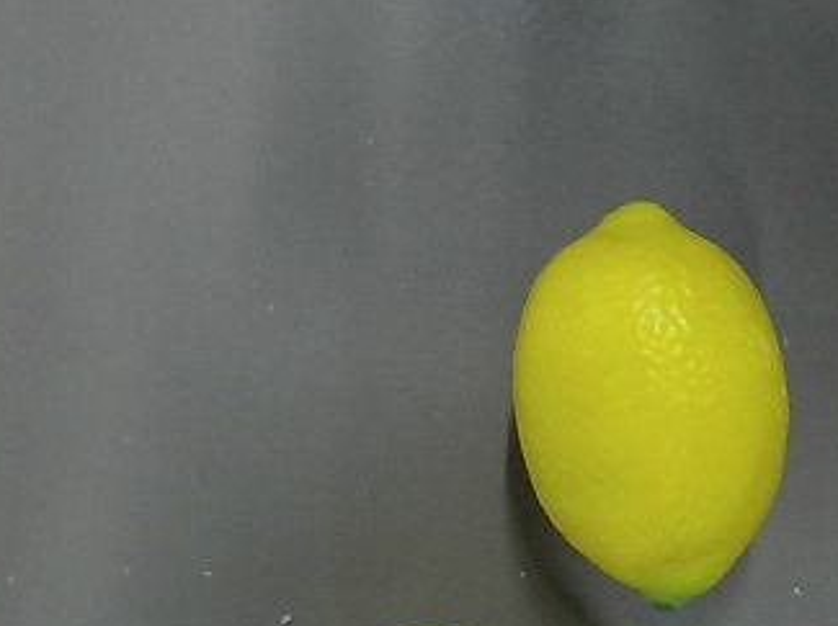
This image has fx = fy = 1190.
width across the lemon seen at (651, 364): 2.9 in.
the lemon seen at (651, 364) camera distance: 10.3 in.
